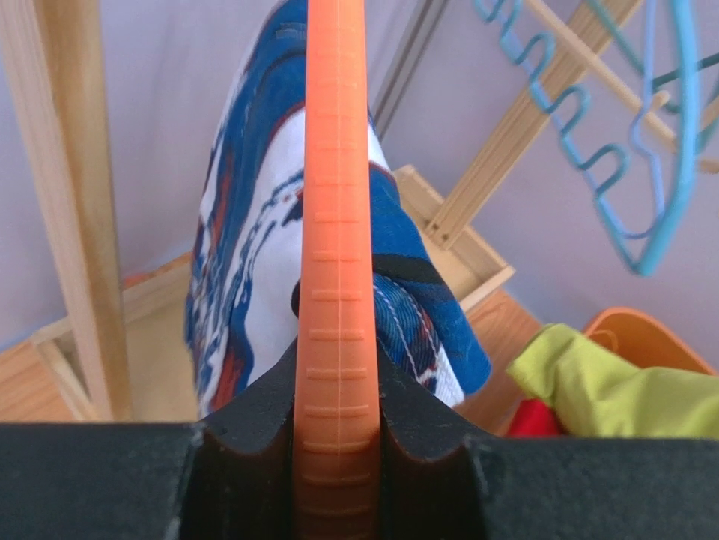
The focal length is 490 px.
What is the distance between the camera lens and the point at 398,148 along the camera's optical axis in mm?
821

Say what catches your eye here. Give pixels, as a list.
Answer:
- ridged orange plastic hanger (336,225)

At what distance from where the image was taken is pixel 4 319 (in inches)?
17.98

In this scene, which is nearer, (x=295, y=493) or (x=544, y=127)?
(x=295, y=493)

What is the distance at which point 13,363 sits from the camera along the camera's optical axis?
47.1 centimetres

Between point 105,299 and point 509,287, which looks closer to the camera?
point 105,299

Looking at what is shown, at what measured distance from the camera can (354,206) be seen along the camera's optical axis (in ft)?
0.314

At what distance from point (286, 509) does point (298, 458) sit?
1.2 centimetres

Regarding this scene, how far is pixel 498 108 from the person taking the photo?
67.9cm

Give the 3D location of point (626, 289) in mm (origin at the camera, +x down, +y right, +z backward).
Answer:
(26, 365, -675)

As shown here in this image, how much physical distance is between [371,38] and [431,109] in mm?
158

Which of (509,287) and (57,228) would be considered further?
(509,287)

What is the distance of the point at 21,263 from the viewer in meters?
0.426

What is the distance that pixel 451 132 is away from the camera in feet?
2.448

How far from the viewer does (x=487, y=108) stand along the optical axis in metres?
0.689

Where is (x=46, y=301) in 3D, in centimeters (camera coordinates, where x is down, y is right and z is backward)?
(3.2, -32.4, -48.7)

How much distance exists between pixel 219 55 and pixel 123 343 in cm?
28.6

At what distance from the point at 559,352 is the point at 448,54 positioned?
1.484ft
